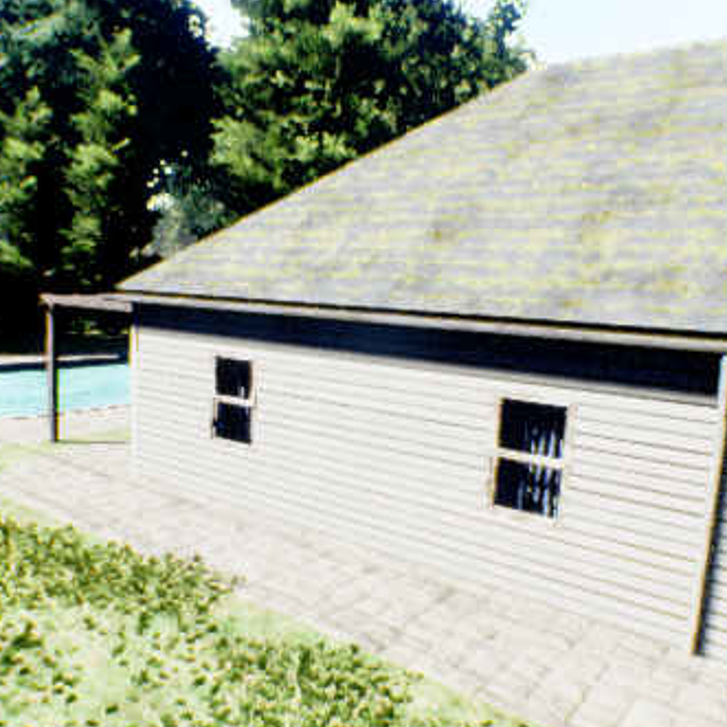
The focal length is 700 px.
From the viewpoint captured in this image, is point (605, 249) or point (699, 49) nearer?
point (605, 249)

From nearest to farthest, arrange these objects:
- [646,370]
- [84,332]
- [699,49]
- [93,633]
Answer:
[93,633], [646,370], [699,49], [84,332]

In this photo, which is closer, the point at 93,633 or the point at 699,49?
the point at 93,633

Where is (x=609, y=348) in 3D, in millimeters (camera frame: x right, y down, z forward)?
(2707, -148, 8038)

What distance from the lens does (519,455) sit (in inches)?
342

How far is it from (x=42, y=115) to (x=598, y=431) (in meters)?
35.6

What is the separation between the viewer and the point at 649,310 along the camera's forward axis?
7732 millimetres

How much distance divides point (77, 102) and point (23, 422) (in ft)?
115

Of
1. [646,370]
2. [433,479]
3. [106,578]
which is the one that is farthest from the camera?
[433,479]

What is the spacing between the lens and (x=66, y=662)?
6.48 metres

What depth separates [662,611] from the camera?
7847 mm

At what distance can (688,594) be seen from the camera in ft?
25.2

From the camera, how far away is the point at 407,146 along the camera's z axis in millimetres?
12918

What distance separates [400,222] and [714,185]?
4.16 meters

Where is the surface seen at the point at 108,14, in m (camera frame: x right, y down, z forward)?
(-16.49, -22.32, 45.54)

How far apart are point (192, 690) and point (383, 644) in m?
2.10

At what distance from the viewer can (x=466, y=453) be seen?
357 inches

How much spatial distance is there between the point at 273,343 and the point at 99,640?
17.0 feet

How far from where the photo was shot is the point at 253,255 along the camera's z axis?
11.7 meters

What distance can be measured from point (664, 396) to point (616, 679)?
2.97 m

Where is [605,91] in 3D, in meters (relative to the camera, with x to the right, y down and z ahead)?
(3.86, -4.37, 11.94)

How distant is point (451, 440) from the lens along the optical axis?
9191 mm

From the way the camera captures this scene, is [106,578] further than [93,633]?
Yes
